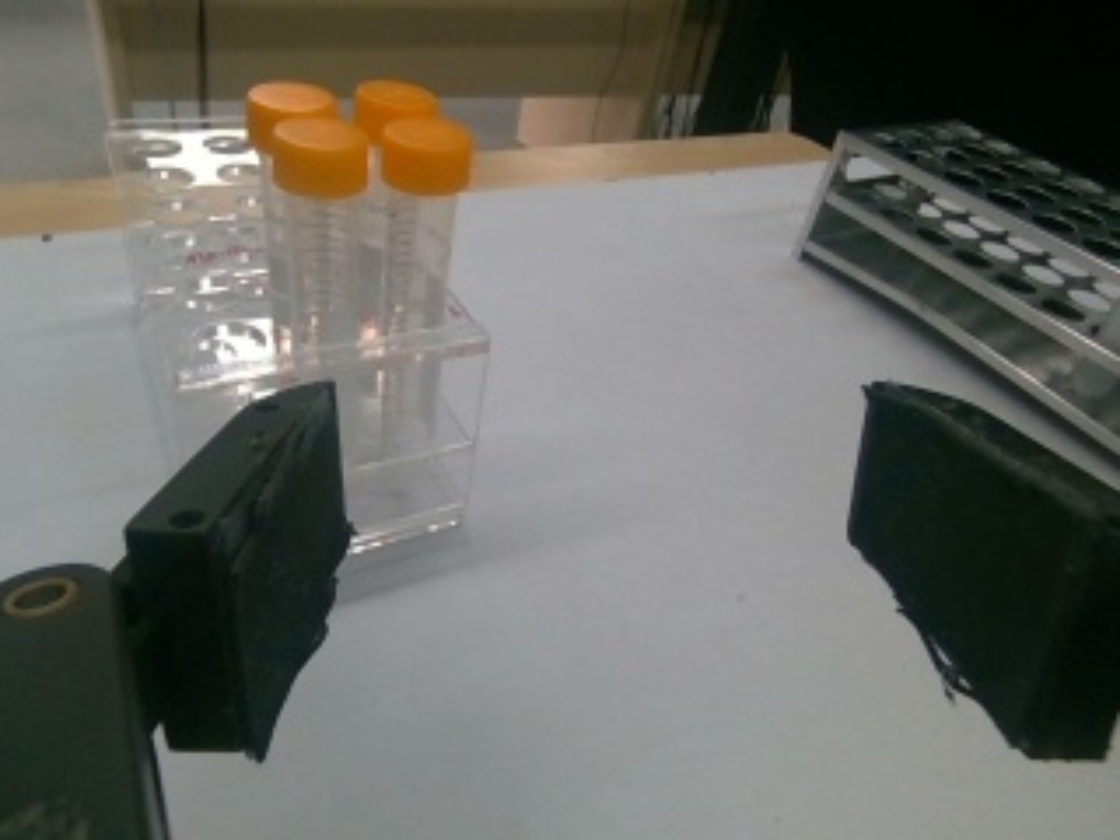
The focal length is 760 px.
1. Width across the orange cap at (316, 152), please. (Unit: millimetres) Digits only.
20
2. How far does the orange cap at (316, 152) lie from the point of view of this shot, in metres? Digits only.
0.158
